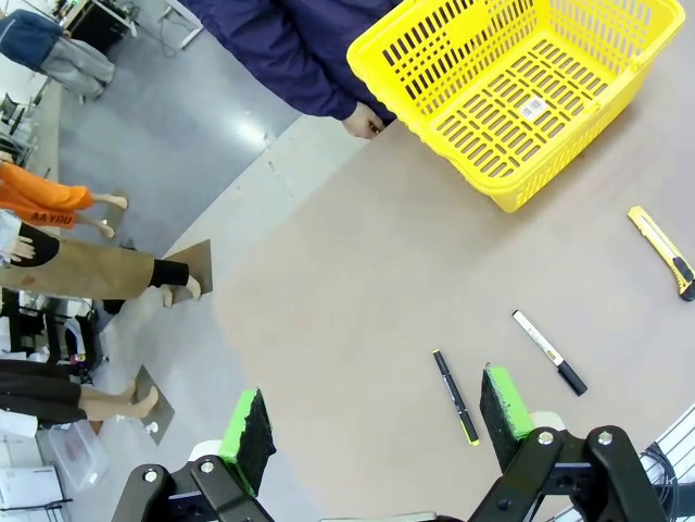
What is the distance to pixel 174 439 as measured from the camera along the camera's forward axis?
1804 mm

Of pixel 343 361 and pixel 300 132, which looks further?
pixel 300 132

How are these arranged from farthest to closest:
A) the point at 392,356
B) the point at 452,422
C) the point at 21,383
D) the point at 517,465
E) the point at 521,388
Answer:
1. the point at 21,383
2. the point at 392,356
3. the point at 452,422
4. the point at 521,388
5. the point at 517,465

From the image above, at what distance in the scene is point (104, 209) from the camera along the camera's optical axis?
257.5 centimetres

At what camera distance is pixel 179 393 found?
1.845m

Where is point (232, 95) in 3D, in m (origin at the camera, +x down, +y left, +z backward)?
(-1.026, 0.687, -2.167)

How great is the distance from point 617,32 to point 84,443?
10.167 ft

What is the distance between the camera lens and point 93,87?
121.90 inches

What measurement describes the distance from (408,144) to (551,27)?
309 millimetres

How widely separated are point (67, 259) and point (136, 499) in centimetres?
161.9

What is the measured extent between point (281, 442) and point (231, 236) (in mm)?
1472

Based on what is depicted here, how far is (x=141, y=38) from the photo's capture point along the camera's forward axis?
3113mm

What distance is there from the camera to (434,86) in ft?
1.652

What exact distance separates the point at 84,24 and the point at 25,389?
13.307 feet

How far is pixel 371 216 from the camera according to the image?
0.574 meters

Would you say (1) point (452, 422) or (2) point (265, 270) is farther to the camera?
(2) point (265, 270)

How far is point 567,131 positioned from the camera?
29.7 cm

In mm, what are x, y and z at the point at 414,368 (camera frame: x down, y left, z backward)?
(136, -90, -502)

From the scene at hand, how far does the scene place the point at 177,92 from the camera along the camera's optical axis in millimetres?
2468

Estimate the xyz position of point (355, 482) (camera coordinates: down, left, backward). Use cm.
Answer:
(30.9, -1.3, -50.0)

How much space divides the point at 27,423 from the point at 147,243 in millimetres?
1359

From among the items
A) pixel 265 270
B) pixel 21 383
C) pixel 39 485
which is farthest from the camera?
pixel 39 485

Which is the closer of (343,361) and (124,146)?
(343,361)
